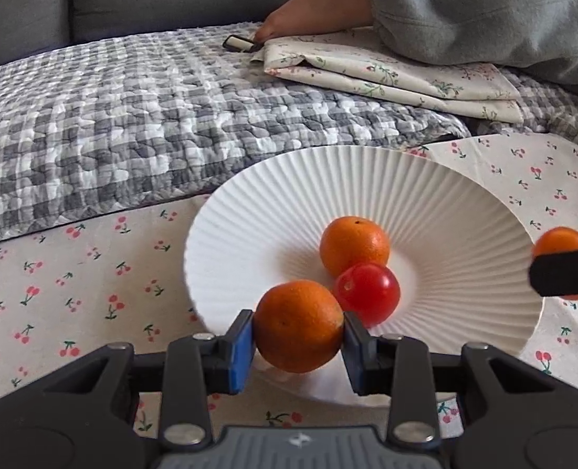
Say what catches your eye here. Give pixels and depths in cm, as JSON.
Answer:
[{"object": "grey checked quilt", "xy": [94, 137], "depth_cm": 30.4}, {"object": "folded floral cloth", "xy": [387, 78], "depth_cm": 37.4}, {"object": "white ribbed plate", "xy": [461, 210], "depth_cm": 26.0}, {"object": "red tomato", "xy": [366, 294], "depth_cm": 20.0}]

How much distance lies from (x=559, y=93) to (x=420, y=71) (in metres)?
0.232

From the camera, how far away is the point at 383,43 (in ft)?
1.613

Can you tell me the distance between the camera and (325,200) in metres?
0.282

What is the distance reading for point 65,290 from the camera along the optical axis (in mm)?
242

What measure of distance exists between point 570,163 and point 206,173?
0.371 meters

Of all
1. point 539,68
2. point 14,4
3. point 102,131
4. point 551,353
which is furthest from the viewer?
point 14,4

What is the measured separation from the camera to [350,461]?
5.2cm

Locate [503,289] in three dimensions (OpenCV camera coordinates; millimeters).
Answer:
(125, 33, 204)

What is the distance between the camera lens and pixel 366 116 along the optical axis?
0.360 m

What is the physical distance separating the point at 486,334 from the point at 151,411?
0.179 meters

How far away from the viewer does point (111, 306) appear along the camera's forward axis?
9.17 inches

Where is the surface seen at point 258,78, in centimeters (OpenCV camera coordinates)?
(-3.3, -16.2, 38.4)

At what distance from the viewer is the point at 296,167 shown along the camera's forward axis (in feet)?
0.946

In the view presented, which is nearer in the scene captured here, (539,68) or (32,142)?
(32,142)

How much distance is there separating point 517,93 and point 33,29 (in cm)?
85.0

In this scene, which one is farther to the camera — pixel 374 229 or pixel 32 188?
pixel 32 188

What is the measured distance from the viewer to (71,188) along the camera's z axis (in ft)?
0.945
